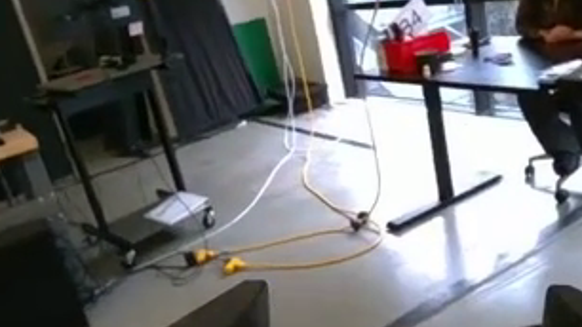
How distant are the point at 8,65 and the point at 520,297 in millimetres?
3356

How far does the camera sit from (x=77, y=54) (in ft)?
10.645

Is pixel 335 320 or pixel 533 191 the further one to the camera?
pixel 533 191

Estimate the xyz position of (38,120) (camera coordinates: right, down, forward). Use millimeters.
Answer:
(-1422, -236, 3653)

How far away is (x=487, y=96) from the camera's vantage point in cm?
405.1

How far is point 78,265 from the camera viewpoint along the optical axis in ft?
9.645

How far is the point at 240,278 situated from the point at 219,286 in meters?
0.102

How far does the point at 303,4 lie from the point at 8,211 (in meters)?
3.157

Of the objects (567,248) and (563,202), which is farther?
(563,202)

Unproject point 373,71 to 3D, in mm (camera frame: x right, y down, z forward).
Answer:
(377, -410, 2772)

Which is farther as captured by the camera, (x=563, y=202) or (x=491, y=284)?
(x=563, y=202)

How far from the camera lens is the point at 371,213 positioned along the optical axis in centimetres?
322.0

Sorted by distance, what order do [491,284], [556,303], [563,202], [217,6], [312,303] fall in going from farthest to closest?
1. [217,6]
2. [563,202]
3. [312,303]
4. [491,284]
5. [556,303]

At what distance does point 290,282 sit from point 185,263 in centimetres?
67.6

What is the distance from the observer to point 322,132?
4.792 m

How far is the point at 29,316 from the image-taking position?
2.653m

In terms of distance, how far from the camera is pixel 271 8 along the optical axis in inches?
211.15

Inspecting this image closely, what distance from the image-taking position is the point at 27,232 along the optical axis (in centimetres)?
262.2

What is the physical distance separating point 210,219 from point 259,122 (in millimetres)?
2038

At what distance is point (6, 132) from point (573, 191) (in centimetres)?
263.6

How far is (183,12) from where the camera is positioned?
5057 millimetres

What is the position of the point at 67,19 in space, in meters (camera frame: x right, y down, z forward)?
(-1.071, -0.688, 3.124)

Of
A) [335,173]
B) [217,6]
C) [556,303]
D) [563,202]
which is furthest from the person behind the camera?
[217,6]
